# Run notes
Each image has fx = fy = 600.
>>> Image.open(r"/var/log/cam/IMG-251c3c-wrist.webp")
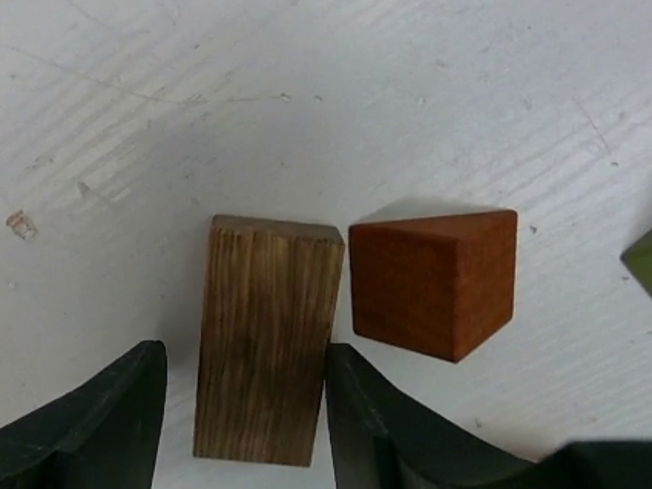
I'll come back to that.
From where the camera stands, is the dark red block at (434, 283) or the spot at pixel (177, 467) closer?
the dark red block at (434, 283)
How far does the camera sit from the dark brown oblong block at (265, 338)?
0.130 m
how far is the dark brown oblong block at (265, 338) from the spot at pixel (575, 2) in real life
0.097 m
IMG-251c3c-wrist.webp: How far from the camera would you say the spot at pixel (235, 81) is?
0.130 m
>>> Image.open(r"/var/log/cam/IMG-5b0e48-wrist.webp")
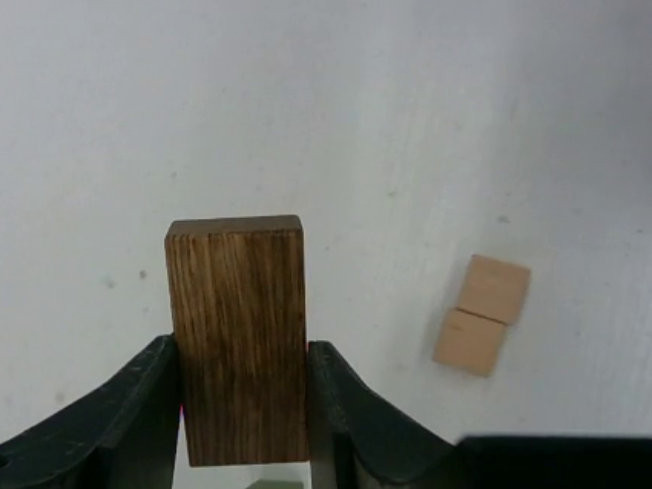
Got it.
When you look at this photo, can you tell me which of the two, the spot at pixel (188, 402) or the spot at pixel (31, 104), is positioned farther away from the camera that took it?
the spot at pixel (31, 104)
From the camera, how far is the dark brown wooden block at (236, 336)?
0.130 m
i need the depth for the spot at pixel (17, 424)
0.401 m
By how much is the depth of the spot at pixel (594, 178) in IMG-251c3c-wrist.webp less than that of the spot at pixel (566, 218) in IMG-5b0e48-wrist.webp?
0.192 m
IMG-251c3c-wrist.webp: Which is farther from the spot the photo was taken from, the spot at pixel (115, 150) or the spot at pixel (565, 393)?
the spot at pixel (565, 393)
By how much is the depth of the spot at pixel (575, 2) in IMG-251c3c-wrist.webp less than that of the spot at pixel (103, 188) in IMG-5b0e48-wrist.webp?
0.275 m
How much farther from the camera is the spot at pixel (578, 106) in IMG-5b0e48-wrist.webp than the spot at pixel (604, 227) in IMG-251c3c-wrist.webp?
0.209 m
